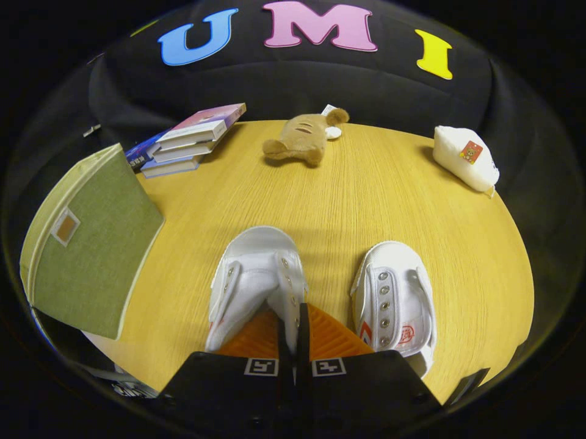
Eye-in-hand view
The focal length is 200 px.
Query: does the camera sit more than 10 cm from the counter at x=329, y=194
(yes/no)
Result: yes
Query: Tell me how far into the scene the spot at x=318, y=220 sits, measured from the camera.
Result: 28.3 cm or so.
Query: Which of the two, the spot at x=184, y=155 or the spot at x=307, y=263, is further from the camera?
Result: The spot at x=184, y=155 sits farther back.
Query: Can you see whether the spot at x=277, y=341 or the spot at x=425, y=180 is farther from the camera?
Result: The more distant is the spot at x=425, y=180.
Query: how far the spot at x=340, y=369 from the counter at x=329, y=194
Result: ~29.0 cm
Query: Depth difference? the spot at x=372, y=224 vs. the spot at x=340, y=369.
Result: The spot at x=372, y=224 sits 21.5 cm further back.
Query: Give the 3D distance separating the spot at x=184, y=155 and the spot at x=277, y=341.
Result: Looks like 44.8 cm.
